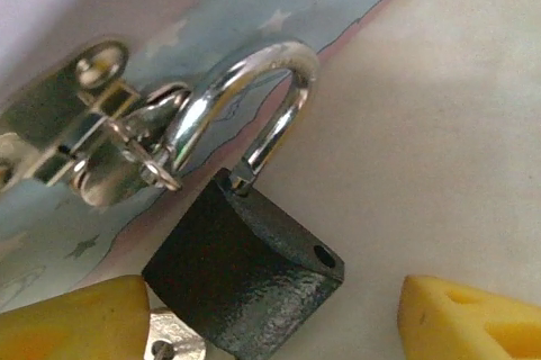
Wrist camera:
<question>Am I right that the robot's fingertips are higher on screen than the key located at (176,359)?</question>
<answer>yes</answer>
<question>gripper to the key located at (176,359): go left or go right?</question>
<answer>left</answer>
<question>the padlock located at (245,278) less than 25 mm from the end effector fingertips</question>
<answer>yes</answer>
